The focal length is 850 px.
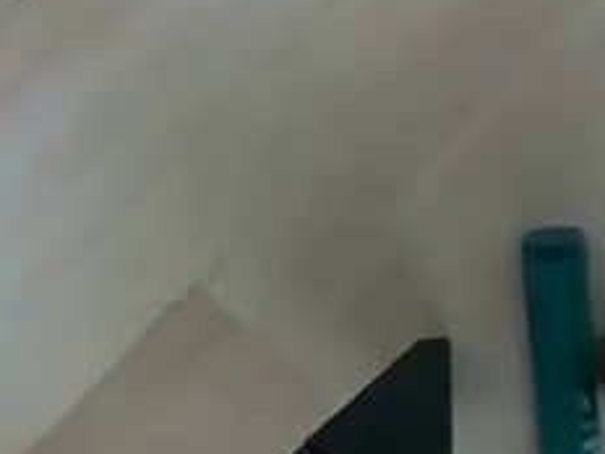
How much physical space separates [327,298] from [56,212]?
0.034 metres

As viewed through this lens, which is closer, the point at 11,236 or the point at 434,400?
the point at 434,400

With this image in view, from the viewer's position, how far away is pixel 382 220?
10.3 centimetres

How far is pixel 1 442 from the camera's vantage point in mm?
119

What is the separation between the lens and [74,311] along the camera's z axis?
11.2 centimetres

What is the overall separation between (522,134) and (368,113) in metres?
0.018

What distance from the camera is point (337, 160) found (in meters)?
0.102

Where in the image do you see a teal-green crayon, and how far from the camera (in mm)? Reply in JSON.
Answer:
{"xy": [556, 442], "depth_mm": 104}

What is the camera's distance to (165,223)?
0.351 feet

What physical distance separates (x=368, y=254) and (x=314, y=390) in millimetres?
20

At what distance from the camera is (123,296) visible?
0.362 ft

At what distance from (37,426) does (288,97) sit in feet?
0.181

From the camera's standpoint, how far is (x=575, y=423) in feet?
0.337

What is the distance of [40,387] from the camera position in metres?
0.116

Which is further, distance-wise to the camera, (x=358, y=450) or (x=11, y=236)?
(x=11, y=236)

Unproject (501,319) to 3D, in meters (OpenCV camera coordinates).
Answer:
(0.025, 0.012, 0.105)

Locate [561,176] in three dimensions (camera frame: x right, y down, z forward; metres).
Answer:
(0.031, -0.006, 0.099)
